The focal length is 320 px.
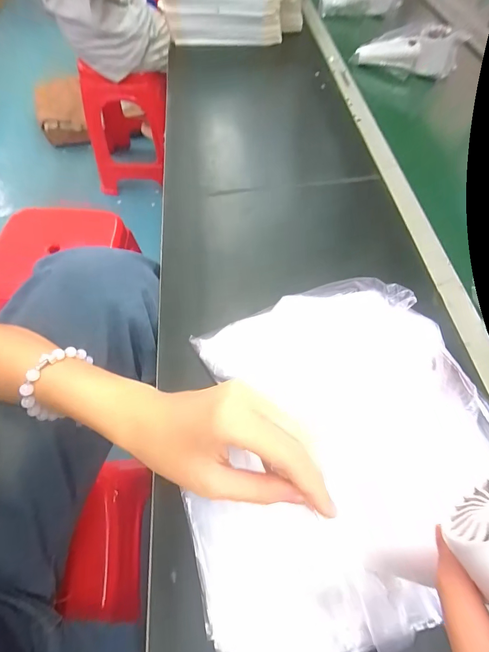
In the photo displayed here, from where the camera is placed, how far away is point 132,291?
11.77 inches

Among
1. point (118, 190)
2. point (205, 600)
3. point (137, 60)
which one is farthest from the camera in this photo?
point (118, 190)

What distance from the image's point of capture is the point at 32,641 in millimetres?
313

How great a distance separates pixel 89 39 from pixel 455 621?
4.524ft

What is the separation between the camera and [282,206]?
1.496 feet

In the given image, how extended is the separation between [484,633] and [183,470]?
148mm

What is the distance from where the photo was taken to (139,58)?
39.85 inches

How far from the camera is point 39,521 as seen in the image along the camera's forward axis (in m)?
0.34

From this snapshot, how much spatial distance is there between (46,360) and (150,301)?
0.372ft

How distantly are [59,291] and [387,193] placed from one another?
419 mm

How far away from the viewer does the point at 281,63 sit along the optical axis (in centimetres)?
64.2

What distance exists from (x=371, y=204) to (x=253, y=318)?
0.26 meters

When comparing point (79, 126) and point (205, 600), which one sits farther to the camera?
point (79, 126)

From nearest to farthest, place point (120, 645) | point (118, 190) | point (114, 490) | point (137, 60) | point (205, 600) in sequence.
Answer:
point (205, 600)
point (120, 645)
point (114, 490)
point (137, 60)
point (118, 190)

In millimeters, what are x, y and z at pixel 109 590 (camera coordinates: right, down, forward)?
(-195, 382, 459)

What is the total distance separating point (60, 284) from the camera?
29.8 centimetres

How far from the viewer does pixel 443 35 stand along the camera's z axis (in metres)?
0.55

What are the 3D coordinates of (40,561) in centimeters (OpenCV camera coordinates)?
(-22.4, 25.7, 34.8)

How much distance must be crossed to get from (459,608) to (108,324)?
293 mm

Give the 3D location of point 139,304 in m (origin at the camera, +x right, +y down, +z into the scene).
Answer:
(-0.099, -0.020, 0.297)

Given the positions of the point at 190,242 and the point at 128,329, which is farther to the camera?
the point at 190,242

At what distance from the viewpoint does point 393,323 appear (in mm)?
311

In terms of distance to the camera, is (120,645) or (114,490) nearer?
(120,645)
